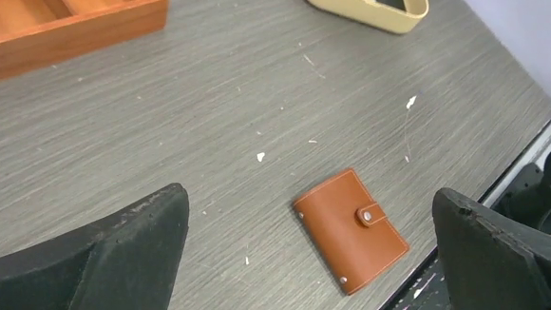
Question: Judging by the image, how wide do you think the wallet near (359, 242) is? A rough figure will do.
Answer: 3 inches

